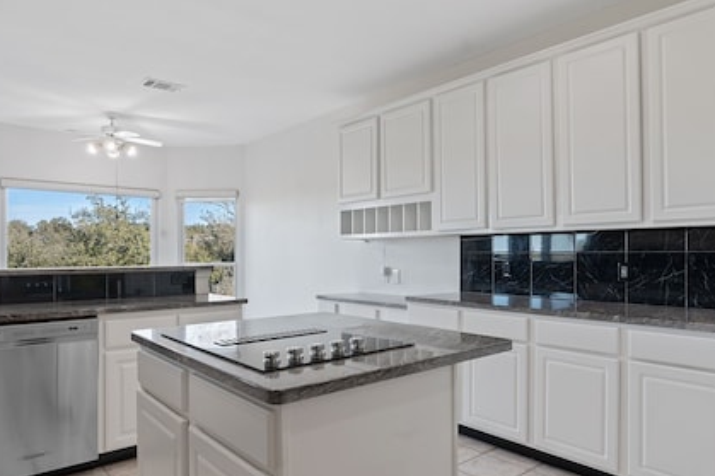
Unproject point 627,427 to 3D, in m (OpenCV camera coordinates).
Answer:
(1.32, 0.93, 2.48)

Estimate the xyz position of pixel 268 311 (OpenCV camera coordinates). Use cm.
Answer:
(-104, 87, 598)

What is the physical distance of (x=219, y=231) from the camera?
21.3 feet

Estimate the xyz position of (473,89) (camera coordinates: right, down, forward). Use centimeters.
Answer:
(77, -98, 343)

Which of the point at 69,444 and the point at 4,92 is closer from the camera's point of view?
the point at 69,444

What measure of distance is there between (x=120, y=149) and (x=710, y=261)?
4690mm

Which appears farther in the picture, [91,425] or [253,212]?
[253,212]

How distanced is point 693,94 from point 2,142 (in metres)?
6.04

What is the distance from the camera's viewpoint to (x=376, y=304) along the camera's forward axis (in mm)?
3926

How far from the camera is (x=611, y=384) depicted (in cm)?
252

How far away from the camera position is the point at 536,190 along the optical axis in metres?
3.08

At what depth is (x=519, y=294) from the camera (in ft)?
11.6

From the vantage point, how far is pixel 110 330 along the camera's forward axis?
2959mm

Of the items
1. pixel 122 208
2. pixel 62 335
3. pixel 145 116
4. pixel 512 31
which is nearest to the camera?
pixel 62 335

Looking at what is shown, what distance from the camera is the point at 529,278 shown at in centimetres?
349

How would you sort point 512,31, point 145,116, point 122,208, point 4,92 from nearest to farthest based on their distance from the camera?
point 512,31
point 4,92
point 145,116
point 122,208

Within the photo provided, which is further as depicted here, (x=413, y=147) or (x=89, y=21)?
(x=413, y=147)

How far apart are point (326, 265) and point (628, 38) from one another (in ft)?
11.0

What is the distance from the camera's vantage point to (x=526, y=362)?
2888 millimetres

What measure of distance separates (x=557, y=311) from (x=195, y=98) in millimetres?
3571

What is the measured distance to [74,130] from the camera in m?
5.50

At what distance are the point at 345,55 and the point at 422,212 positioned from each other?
4.19 ft

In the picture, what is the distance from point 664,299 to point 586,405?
30.3 inches
